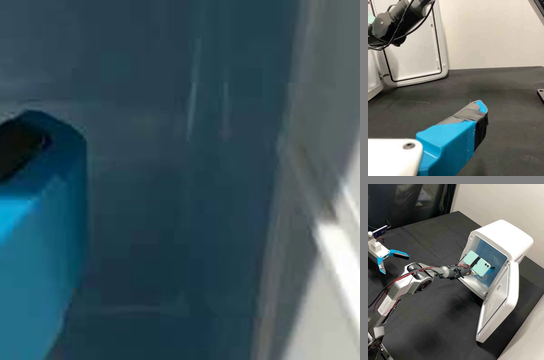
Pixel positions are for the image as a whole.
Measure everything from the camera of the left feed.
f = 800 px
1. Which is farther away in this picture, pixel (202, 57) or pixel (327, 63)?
I'd go with pixel (202, 57).
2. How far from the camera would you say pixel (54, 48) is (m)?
It's roughly 0.30 m from the lens.
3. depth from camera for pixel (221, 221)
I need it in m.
It's 0.28 m away.
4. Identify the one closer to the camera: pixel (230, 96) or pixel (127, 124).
Pixel (230, 96), I think.
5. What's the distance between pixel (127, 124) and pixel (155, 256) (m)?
Just about 0.06 m.
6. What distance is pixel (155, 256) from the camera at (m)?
Roughly 0.35 m.
